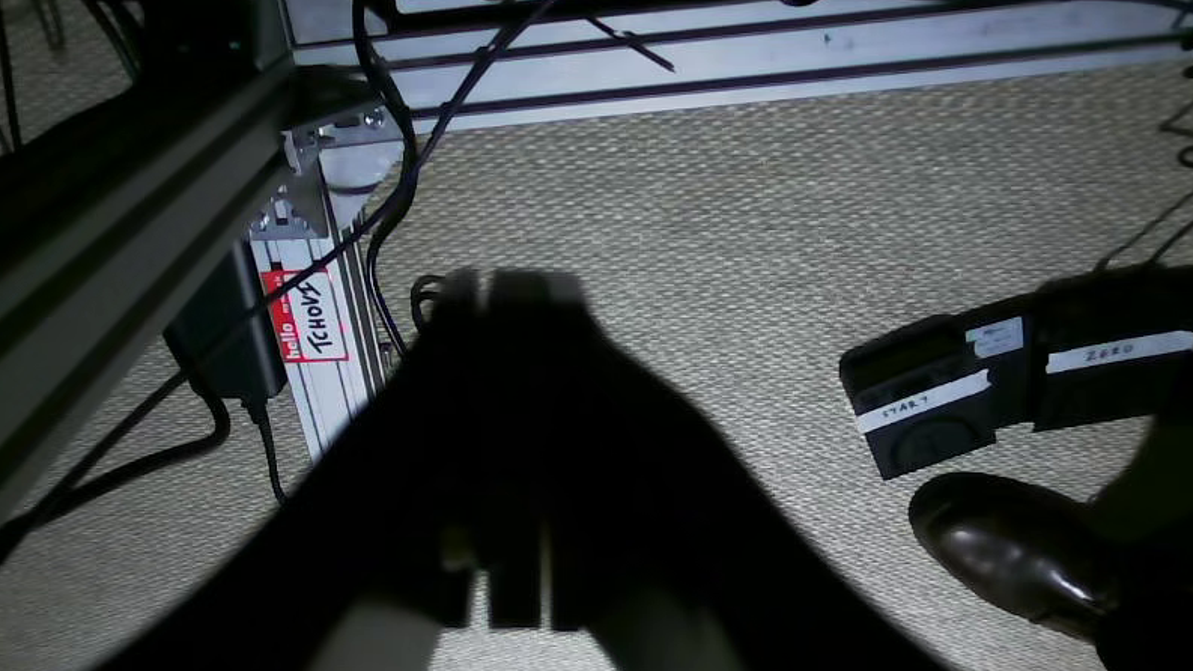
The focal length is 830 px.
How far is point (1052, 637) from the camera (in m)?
0.848
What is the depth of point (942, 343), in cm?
66.1
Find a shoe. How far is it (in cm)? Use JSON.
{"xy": [1017, 554], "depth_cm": 71.3}
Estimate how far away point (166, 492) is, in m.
0.846
